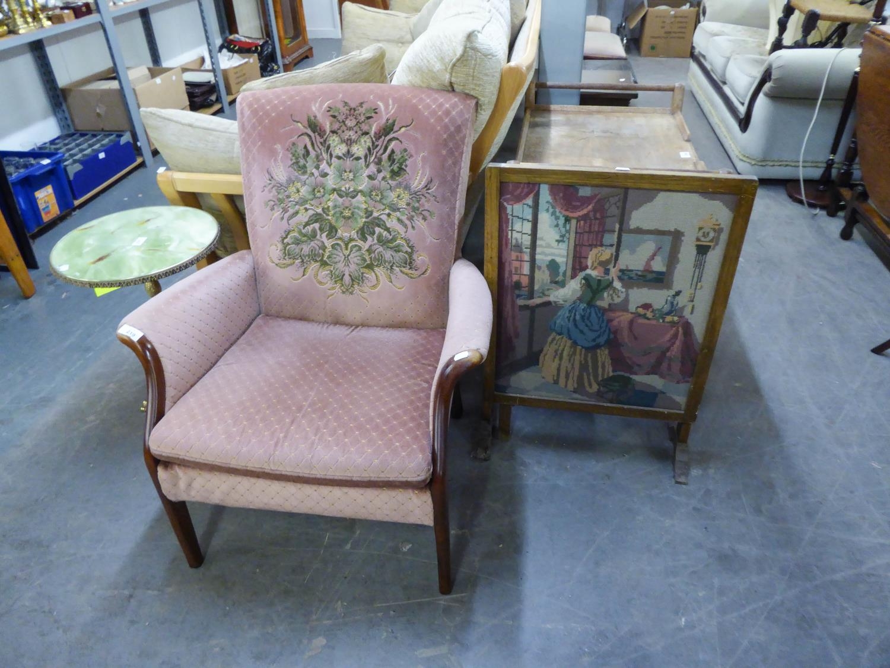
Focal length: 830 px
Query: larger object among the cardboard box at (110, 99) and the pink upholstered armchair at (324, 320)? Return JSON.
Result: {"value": "pink upholstered armchair"}
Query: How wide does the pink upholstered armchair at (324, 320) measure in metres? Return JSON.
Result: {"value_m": 0.64}
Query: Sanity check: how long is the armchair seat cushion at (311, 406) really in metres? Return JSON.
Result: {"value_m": 0.54}
